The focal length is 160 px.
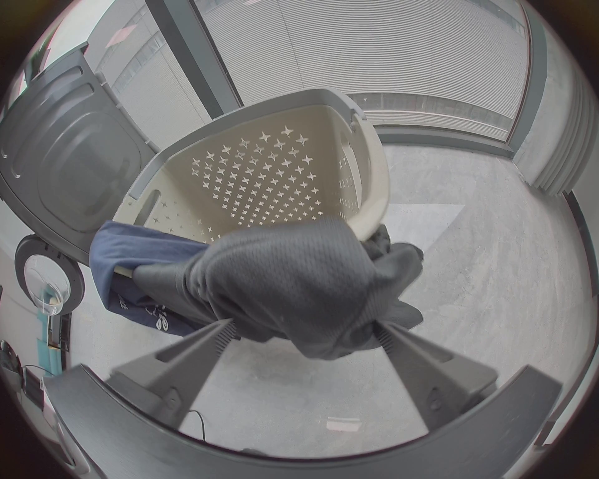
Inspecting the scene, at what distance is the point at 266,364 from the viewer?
0.331m

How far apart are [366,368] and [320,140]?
0.457 meters

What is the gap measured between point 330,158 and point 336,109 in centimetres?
9.3

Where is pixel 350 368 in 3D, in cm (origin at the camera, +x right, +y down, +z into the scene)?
(11.1, 28.5, 29.0)

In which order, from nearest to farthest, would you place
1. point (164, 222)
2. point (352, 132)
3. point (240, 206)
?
point (352, 132)
point (164, 222)
point (240, 206)

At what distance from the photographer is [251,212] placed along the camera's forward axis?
16.73 inches

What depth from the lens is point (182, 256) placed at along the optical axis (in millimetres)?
251

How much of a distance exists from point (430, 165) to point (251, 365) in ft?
2.962

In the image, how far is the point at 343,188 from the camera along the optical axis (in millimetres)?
236

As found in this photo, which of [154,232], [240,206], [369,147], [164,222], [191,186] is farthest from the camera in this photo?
[240,206]

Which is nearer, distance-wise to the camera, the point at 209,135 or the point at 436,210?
the point at 209,135

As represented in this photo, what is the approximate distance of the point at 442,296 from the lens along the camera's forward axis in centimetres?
30.3

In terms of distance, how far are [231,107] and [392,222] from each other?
28.96 inches

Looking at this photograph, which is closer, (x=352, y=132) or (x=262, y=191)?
(x=352, y=132)

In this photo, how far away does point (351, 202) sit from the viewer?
0.191 meters

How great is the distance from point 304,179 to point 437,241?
1.315ft

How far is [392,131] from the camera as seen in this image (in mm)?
572

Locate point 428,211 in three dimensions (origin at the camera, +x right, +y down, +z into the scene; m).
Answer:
(0.398, -0.086, 0.419)

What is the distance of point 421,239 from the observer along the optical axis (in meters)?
0.387

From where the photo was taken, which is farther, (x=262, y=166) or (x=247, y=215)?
(x=247, y=215)

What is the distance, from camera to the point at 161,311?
7.87 inches

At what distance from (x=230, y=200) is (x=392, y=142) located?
706 mm

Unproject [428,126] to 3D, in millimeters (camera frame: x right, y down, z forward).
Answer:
(605, -533, 537)
